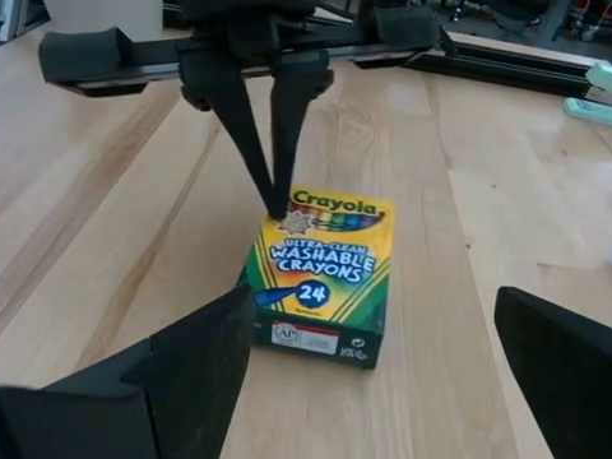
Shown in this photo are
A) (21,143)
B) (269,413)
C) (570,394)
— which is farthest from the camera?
(21,143)

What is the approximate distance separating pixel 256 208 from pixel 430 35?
14.4 cm

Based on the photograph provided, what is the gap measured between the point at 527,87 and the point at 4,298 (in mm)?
533

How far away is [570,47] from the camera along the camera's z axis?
3.16 m

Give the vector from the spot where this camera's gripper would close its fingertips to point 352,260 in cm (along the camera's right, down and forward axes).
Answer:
(0.5, -0.4, 9.5)

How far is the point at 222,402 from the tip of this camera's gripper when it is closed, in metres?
0.04

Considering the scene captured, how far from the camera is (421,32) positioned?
19.3 centimetres

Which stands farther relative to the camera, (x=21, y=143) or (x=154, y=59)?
(x=21, y=143)

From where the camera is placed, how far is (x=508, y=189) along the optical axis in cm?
31.8

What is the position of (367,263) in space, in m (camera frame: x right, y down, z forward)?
(0.031, 0.017, 0.201)

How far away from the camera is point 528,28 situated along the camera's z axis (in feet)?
8.36

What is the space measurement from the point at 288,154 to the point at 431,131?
21.0 centimetres

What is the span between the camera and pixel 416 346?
205 mm

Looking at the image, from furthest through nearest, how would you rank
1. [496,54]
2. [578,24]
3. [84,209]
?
[578,24], [496,54], [84,209]

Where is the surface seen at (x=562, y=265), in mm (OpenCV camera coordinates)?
(170, 24, 260)

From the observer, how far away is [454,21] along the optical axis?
336.0cm

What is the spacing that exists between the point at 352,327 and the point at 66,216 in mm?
182

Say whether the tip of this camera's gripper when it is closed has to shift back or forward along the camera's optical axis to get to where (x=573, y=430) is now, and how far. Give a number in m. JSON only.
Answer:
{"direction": "back", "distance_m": 0.035}

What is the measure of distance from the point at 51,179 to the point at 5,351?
0.12 meters

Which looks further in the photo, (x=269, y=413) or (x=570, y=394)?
(x=269, y=413)

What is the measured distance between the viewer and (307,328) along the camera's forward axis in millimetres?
182

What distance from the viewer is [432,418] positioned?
179mm

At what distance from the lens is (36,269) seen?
218 millimetres

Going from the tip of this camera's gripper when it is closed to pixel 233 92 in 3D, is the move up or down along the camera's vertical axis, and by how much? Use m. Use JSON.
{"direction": "up", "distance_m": 0.083}

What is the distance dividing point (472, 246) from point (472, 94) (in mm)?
257

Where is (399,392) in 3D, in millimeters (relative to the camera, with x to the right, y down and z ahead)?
(43, 75, 187)
